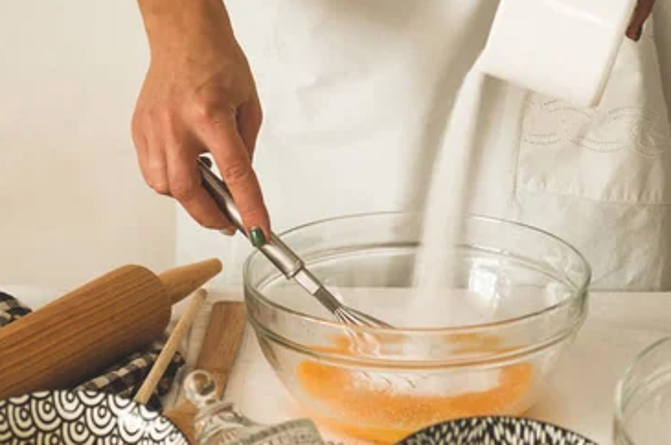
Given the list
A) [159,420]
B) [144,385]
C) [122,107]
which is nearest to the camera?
[159,420]

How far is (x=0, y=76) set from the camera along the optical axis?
1.73m

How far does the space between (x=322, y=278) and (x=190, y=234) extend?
38 centimetres

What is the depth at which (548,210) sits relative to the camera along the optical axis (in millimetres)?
1346

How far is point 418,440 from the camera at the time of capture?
744 mm

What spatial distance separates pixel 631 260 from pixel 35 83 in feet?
2.82

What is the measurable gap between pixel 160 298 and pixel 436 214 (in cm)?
25

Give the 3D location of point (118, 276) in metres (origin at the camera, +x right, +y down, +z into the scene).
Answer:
(-0.17, 0.04, 0.99)

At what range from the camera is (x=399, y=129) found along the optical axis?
1.32 meters

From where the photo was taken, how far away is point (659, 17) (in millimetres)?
1385

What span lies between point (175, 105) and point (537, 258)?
33 centimetres

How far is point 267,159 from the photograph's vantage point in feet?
4.49

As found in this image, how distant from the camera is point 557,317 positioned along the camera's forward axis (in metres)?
0.88

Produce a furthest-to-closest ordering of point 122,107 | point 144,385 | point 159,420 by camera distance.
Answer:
point 122,107 > point 144,385 > point 159,420

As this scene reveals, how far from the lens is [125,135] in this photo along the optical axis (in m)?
1.77

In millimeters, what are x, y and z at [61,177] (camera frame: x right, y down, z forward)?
(-388, -64, 1812)

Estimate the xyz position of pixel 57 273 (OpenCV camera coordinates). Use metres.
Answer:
(-0.41, 0.07, 1.89)

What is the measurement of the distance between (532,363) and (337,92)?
506mm

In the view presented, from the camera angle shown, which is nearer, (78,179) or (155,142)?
(155,142)

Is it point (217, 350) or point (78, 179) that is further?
point (78, 179)

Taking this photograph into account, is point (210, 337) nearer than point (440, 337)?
No

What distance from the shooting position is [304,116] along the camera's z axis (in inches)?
52.3

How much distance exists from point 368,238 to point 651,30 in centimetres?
47
